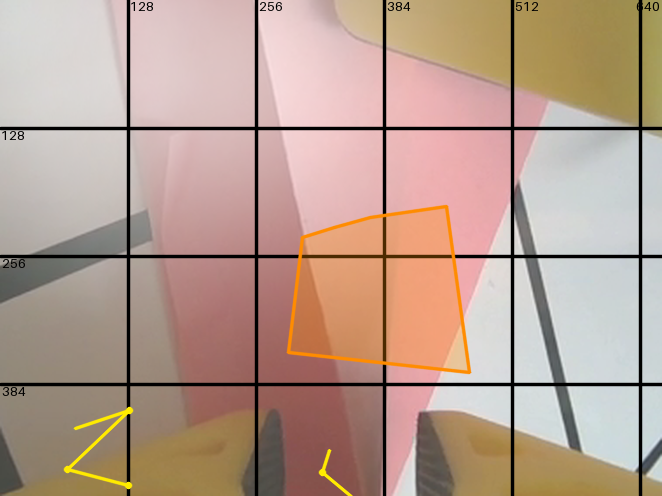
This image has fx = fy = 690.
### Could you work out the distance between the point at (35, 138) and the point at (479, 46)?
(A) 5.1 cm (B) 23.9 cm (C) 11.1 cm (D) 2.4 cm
(A)

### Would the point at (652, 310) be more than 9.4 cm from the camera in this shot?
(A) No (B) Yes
(B)

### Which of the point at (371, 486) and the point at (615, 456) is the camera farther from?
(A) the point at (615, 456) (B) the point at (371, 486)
(A)

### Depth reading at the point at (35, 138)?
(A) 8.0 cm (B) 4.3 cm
(A)

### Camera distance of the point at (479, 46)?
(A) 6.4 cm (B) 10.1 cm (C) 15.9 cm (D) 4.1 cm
(A)

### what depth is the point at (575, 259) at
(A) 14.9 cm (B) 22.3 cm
(A)

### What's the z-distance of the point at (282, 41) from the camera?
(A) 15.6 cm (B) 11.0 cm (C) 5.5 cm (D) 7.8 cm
(D)

